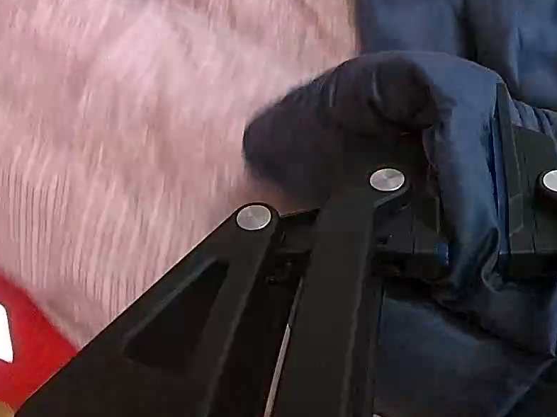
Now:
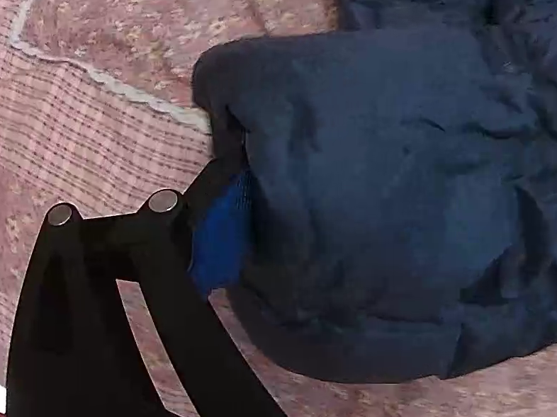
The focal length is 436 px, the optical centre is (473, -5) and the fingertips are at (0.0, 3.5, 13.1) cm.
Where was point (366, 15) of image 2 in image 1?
[375, 6]
